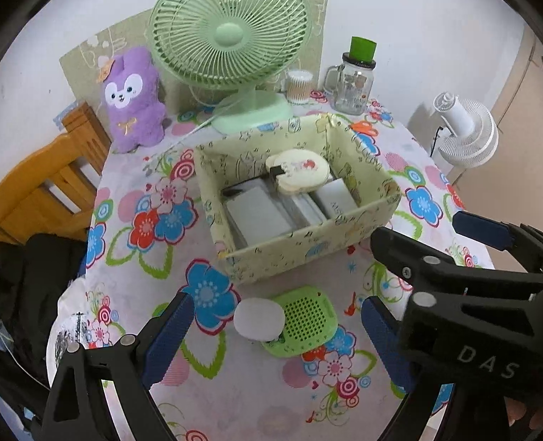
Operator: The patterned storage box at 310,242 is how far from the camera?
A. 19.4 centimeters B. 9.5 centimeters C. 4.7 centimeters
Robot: A
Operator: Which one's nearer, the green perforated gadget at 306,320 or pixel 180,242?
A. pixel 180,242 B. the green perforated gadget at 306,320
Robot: B
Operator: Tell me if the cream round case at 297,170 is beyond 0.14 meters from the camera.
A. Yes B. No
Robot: A
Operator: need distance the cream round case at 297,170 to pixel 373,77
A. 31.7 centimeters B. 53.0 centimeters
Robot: A
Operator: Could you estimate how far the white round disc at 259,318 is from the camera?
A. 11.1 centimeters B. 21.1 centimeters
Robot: B
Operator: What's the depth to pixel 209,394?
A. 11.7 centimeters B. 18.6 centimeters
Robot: B
